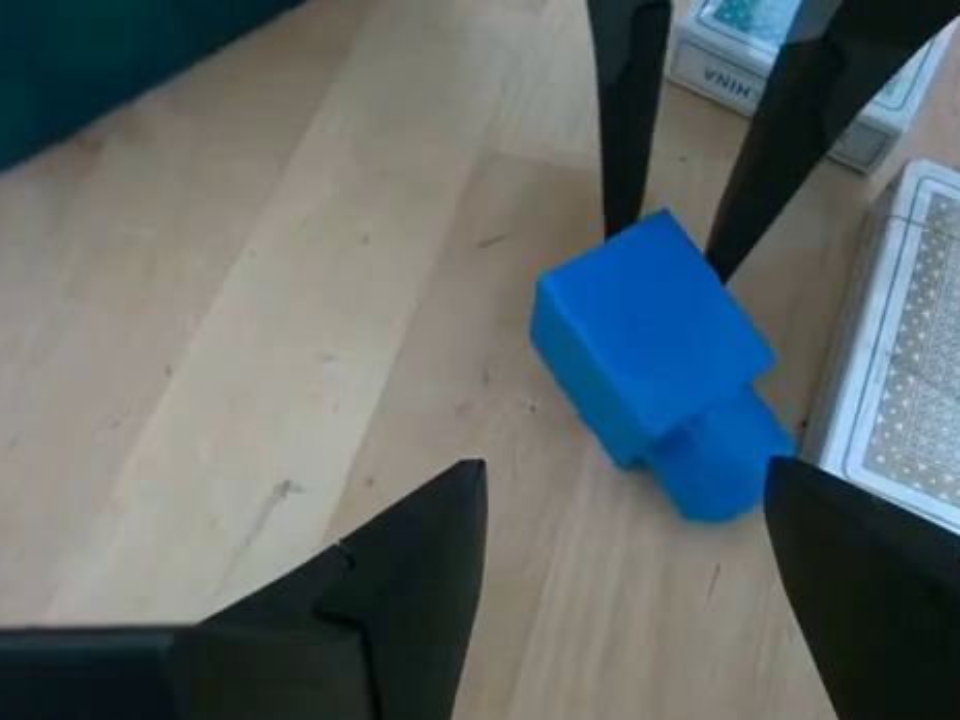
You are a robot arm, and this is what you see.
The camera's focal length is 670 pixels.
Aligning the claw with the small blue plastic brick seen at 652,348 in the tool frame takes seven millimetres to the right and fifteen millimetres up.
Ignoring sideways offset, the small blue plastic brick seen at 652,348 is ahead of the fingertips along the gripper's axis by twenty-two millimetres.
